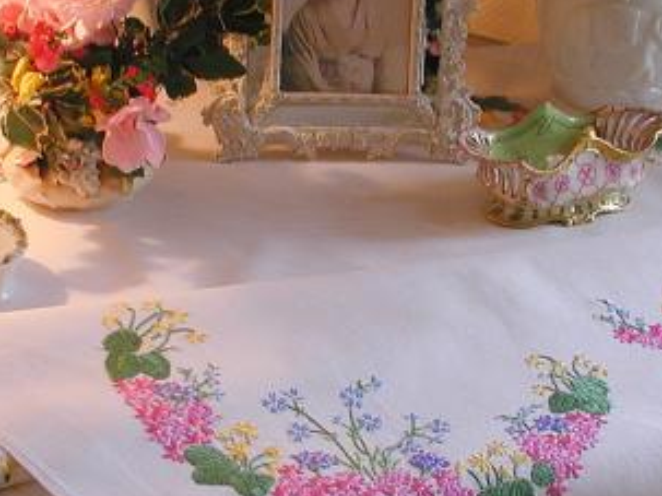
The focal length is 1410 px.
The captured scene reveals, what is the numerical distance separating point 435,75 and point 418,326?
13.2 inches

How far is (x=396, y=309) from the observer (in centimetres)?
103

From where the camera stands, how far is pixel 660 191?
1288 mm

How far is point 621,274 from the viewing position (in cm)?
111

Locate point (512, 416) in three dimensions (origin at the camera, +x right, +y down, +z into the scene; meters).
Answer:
(0.12, 0.11, 0.95)

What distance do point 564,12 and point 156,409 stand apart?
0.61 metres

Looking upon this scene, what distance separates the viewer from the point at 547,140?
4.04 ft

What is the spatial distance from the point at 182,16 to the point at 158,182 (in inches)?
6.1

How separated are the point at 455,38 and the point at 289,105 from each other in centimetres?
16

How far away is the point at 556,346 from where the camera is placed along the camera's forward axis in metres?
1.03

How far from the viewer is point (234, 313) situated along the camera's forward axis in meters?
1.01

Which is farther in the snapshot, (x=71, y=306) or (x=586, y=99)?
(x=586, y=99)

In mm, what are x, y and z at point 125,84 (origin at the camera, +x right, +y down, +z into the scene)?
(-168, -134, 1147)

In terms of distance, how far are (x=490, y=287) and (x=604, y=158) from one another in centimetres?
19

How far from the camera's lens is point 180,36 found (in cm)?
117

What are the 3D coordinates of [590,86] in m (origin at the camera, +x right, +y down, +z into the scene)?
(0.24, -0.15, 1.32)

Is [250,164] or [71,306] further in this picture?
[250,164]

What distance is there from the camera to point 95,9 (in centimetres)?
115

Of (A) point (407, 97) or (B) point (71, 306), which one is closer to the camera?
(B) point (71, 306)

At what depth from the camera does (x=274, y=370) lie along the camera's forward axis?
0.96m

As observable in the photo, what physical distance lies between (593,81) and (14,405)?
2.19 ft
